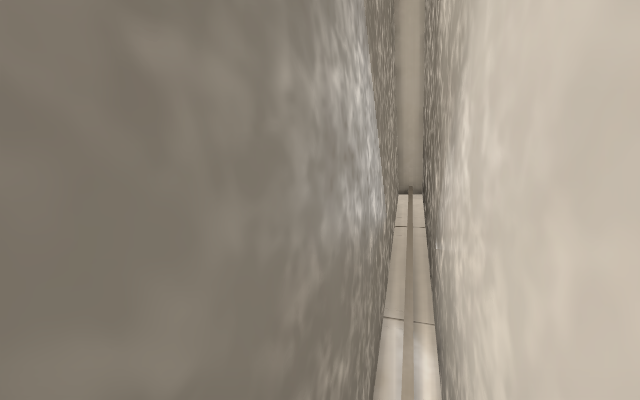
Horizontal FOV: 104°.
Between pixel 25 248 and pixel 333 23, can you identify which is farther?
pixel 333 23

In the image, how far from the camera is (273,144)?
6.66 inches

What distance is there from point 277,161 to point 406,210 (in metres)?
1.41

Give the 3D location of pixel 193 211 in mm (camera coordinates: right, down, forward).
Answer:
(-54, 5, 107)

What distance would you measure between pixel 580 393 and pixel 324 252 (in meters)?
0.20

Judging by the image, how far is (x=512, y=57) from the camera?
0.16 metres

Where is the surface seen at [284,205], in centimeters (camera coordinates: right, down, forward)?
(-2.6, 0.4, 18.4)

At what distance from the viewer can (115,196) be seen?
79mm

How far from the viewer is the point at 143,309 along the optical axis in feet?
0.29

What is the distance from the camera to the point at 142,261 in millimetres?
87

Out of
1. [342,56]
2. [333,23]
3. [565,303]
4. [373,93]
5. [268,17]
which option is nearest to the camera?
[565,303]

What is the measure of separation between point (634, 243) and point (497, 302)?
14.4 centimetres

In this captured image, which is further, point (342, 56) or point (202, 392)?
point (342, 56)

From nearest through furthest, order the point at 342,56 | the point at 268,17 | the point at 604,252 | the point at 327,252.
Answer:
the point at 604,252
the point at 268,17
the point at 327,252
the point at 342,56

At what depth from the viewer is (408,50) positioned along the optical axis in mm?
1370

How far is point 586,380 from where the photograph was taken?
95 millimetres

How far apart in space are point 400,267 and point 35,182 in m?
1.06

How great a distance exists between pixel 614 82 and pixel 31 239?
17.5cm

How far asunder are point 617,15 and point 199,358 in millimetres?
199

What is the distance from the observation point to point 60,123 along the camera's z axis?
0.219 ft

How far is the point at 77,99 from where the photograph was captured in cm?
7.0

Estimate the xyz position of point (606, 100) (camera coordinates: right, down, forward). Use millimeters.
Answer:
(97, -34, 85)

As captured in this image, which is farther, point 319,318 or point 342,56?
point 342,56
